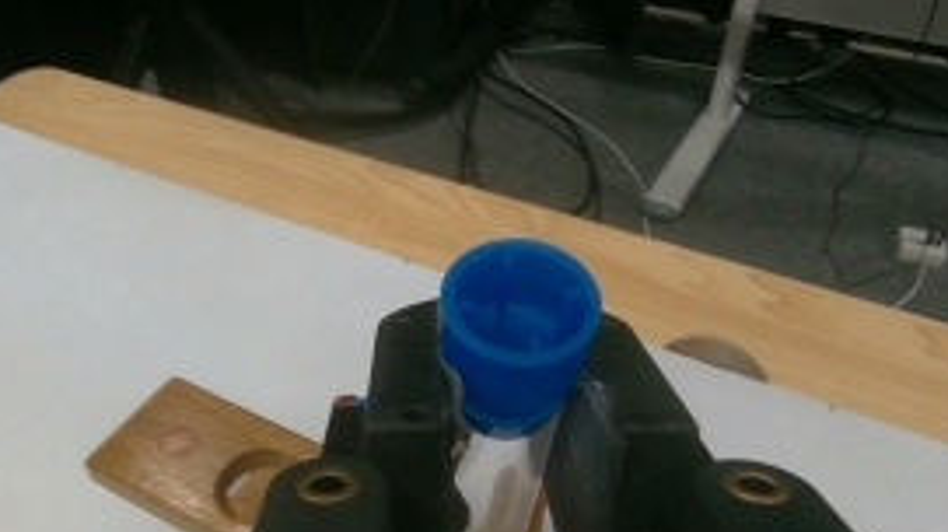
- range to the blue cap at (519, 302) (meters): 0.076
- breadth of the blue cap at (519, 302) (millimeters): 14
